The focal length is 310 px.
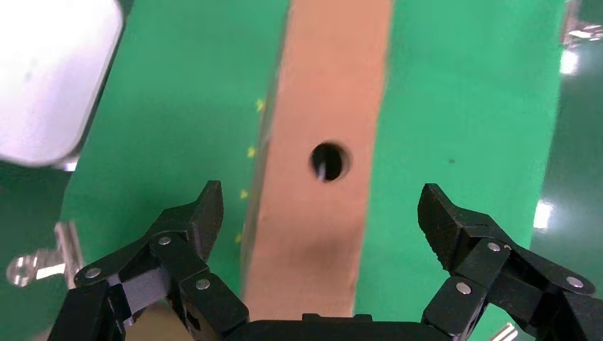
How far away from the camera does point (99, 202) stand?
365 millimetres

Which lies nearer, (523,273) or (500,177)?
(523,273)

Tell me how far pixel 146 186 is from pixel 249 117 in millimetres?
150

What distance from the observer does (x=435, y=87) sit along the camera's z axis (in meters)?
0.427

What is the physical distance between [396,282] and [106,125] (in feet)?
1.363

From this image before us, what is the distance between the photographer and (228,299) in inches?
3.06

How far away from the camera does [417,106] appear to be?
422 millimetres

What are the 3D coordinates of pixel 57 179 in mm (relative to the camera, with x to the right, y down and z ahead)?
(-304, 7, 379)

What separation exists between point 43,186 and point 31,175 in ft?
0.061

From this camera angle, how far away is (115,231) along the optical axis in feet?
1.193

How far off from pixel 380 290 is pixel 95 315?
1.263ft

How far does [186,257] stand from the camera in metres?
0.093

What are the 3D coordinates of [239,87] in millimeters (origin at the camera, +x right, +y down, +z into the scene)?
(-80, -110, 391)

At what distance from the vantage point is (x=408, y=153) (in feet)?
1.369

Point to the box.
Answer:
[320,106]

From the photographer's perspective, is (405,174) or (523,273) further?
(405,174)

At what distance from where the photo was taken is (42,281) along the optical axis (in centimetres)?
37.0
